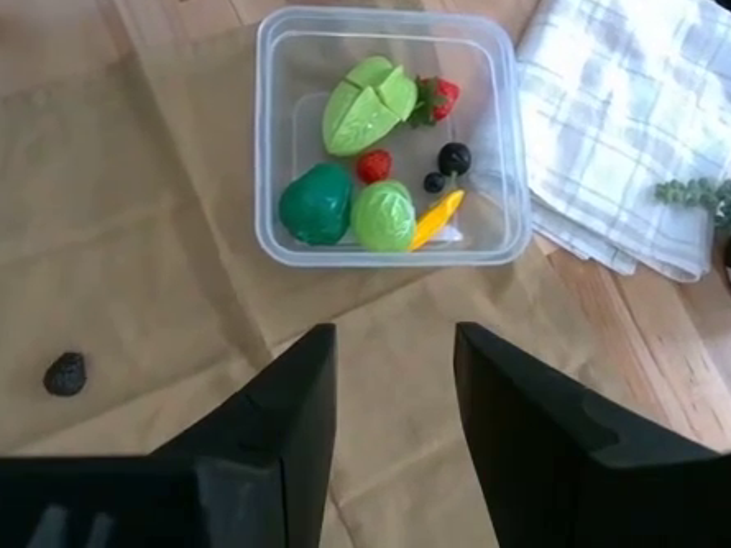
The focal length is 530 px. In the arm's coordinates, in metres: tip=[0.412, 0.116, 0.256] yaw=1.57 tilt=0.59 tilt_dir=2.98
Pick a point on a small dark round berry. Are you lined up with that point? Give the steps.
Small dark round berry: pixel (434, 181)
Spot straight below the gripper: (326, 365)
Error right in the picture ≈ 0.076 m
Error up in the picture ≈ 0.132 m
Picture right, in the arm's axes = (cos(yaw), sin(yaw)) = (cos(1.57), sin(1.57)) = (0.001, 1.000)
Picture up, in the arm's axes = (-sin(yaw), cos(yaw)) = (-1.000, 0.001)
Move = error right × picture right + error up × picture up = 0.076 × (0.001, 1.000) + 0.132 × (-1.000, 0.001) = (-0.132, 0.076) m
Target = tip + move = (0.412, 0.116) + (-0.132, 0.076) = (0.280, 0.192) m
Distance to move = √((-0.132)² + 0.076²) = 0.152 m
Lined up (within 0.02 m)? 0.152 ≥ 0.02, so no
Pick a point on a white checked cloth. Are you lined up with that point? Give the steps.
White checked cloth: pixel (646, 64)
Spot straight below the gripper: (326, 365)
Error right in the picture ≈ 0.258 m
Error up in the picture ≈ 0.243 m
Picture right, in the arm's axes = (cos(yaw), sin(yaw)) = (cos(1.57), sin(1.57)) = (0.001, 1.000)
Picture up, in the arm's axes = (-sin(yaw), cos(yaw)) = (-1.000, 0.001)
Move = error right × picture right + error up × picture up = 0.258 × (0.001, 1.000) + 0.243 × (-1.000, 0.001) = (-0.243, 0.258) m
Target = tip + move = (0.412, 0.116) + (-0.243, 0.258) = (0.169, 0.374) m
Distance to move = √((-0.243)² + 0.258²) = 0.354 m
Lined up (within 0.02 m)? 0.354 ≥ 0.02, so no
